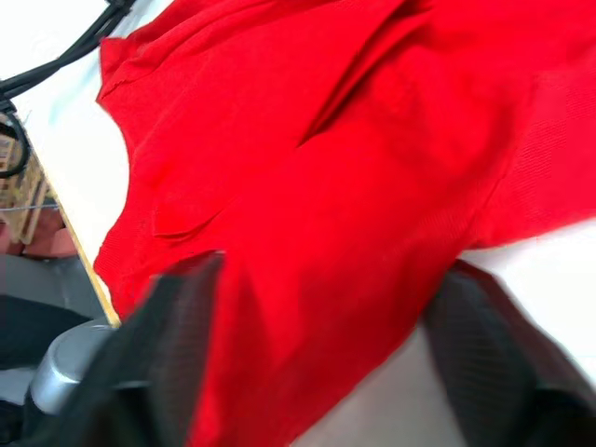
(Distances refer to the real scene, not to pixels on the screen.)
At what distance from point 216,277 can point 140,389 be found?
0.185ft

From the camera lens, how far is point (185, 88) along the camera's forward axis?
17.0 cm

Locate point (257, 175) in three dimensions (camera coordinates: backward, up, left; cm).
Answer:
(-13.5, 1.7, 1.5)

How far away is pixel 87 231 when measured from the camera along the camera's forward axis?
0.177 m

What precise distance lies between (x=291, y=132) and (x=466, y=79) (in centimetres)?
5.8

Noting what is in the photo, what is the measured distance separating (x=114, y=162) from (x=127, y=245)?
55 mm

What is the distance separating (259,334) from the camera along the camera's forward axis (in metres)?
0.110

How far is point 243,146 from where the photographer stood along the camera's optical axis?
141 millimetres

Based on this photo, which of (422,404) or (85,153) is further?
(85,153)

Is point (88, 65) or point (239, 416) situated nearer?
point (239, 416)

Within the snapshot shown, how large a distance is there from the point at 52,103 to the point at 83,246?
0.147 m

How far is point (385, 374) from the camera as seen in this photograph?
0.317 ft

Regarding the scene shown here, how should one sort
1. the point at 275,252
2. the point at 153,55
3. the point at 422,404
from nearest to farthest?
1. the point at 422,404
2. the point at 275,252
3. the point at 153,55

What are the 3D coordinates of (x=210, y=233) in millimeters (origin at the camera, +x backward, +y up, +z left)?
(-137, -5, 33)

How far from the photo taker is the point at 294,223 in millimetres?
117

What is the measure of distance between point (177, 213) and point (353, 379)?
0.091 m

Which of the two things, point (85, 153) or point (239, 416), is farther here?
point (85, 153)

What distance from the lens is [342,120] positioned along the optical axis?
0.405 ft

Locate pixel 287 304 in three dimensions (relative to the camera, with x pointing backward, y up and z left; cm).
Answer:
(-10.9, -2.5, 0.3)

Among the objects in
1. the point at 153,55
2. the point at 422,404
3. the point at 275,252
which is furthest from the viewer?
the point at 153,55

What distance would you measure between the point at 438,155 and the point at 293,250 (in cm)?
5.0

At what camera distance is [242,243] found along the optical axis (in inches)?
4.90

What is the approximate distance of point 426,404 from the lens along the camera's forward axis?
0.081 metres
